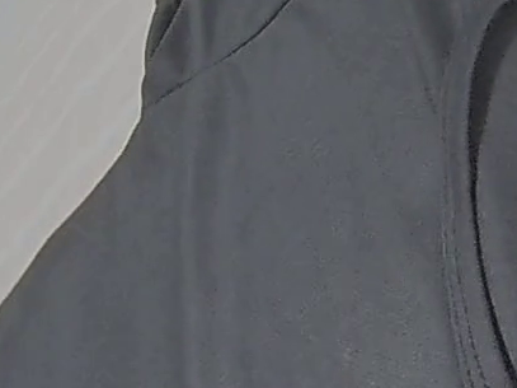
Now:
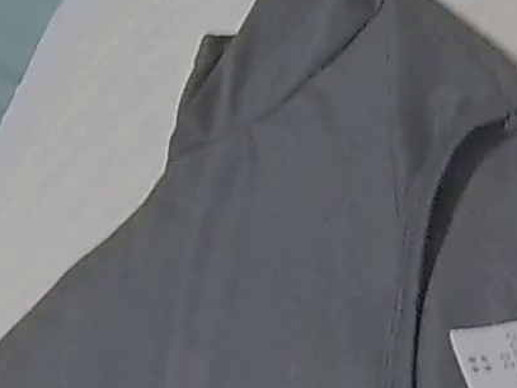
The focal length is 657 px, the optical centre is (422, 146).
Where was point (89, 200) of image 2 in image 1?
[55, 171]
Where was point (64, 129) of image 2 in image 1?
[10, 108]
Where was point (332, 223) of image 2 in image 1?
[349, 132]
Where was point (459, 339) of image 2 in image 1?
out of view
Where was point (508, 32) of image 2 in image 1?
out of view
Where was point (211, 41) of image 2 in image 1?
out of view
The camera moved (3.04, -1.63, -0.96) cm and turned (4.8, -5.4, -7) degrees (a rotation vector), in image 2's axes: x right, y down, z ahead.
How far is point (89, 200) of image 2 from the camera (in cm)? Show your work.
Match in image 1: (55, 171)
Lens distortion: too large to triangulate
Depth ≈ 50.2 cm
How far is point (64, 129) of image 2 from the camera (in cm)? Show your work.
Match in image 1: (10, 108)
Lens distortion: too large to triangulate
Depth ≈ 71.1 cm
